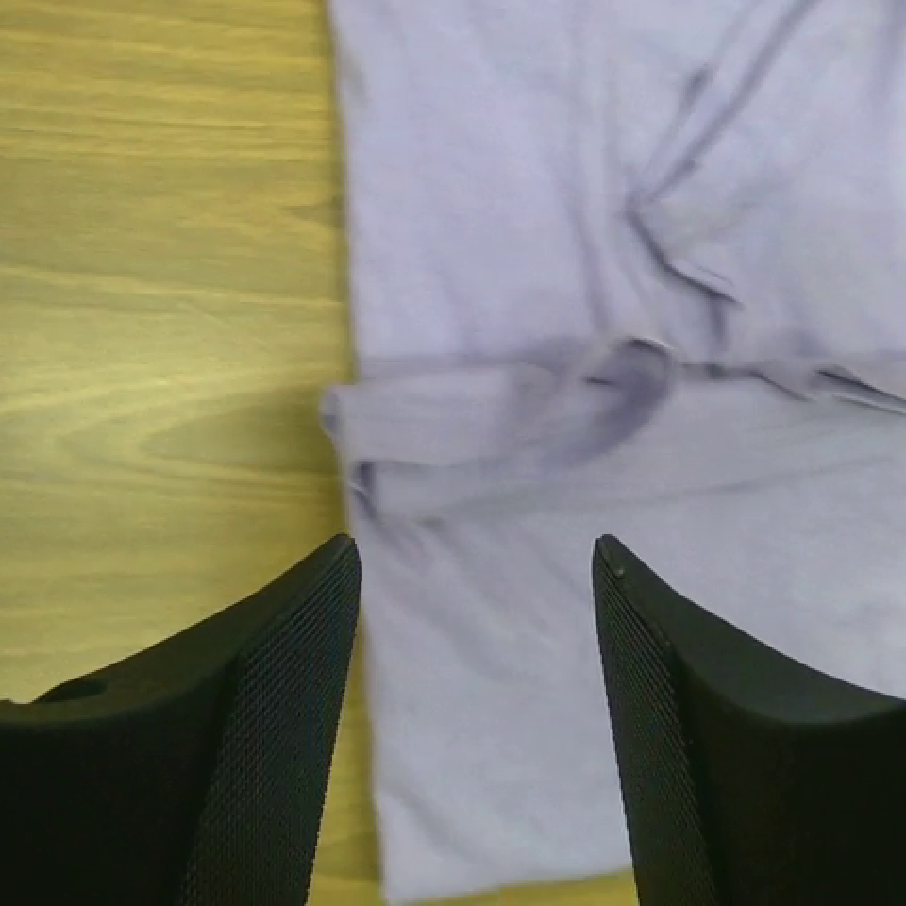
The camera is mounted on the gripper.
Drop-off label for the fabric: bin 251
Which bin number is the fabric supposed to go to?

The fabric should go to bin 251.

Would the lavender cloth located at [650, 227] remain out ahead of the end effector after it moves 220mm forward? Return a boolean.

false

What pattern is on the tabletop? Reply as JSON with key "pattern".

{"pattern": "wood grain"}

How far sideways must you move the gripper to be aligned with the lavender cloth located at [650, 227] (millimeters)? Digits only. Count right as positive.

60

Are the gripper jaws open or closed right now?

Open

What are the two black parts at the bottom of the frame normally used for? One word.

Gripping

